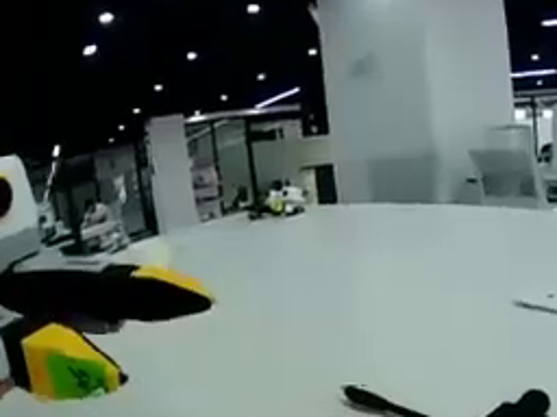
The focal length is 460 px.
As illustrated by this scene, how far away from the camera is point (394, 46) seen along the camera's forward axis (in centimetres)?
289.3

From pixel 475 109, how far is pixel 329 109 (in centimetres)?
109.1

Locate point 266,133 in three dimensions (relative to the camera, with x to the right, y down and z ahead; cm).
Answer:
(-21.2, -112.5, 682.2)

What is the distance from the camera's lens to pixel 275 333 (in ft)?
1.433

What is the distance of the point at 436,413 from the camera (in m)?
0.240

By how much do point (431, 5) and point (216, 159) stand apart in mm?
4706

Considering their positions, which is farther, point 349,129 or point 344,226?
point 349,129

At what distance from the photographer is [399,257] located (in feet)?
2.172

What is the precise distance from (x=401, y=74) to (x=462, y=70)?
43.5cm

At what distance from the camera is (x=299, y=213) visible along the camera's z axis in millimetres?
1465

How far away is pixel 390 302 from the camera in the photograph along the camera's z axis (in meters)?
0.461

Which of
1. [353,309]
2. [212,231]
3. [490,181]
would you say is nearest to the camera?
[353,309]

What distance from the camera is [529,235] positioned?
705 mm

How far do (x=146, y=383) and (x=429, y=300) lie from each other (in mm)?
291

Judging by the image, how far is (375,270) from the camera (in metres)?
0.606

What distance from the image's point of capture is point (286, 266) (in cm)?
72.8

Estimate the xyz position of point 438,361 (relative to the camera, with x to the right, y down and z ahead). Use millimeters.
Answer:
(117, 112, 308)

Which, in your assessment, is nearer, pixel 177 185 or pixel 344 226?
pixel 344 226

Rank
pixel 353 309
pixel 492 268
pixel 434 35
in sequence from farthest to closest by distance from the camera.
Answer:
pixel 434 35 → pixel 492 268 → pixel 353 309

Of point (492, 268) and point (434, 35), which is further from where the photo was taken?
point (434, 35)

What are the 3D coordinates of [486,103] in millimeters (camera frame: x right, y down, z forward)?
(1406, -831, 3014)

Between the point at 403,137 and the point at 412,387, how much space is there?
9.177ft

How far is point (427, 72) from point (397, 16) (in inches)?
19.28
